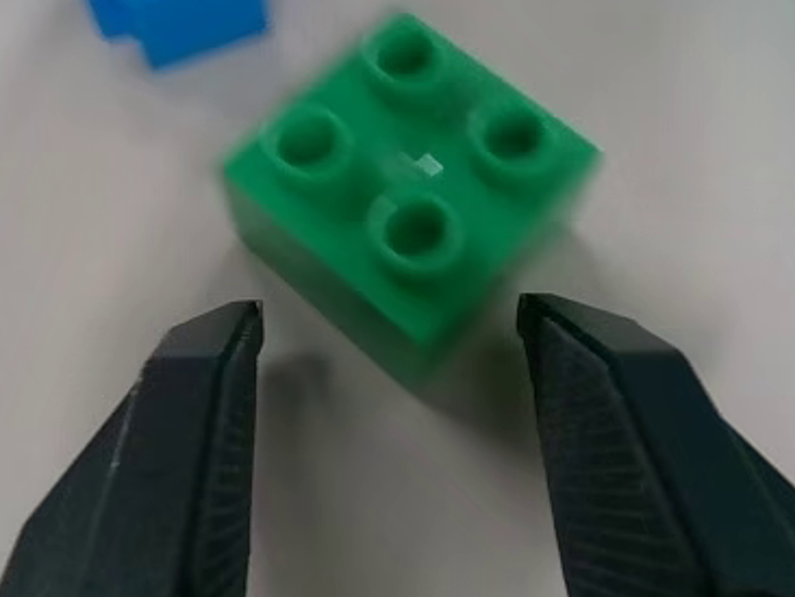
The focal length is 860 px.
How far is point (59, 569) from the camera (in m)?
0.061
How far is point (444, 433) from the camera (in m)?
0.101
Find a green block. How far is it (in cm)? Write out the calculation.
Location: (402, 181)
Edge pixels: (304, 294), (490, 73)
Apparent span = sqrt((490 - 304)**2 + (294 - 73)**2) = 289 px
Physical span ~ 3.4 cm
Distance from the camera = focal length * physical span / apparent span = 860 * 3.4 / 289 = 10.1 cm
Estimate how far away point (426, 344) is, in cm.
8.7
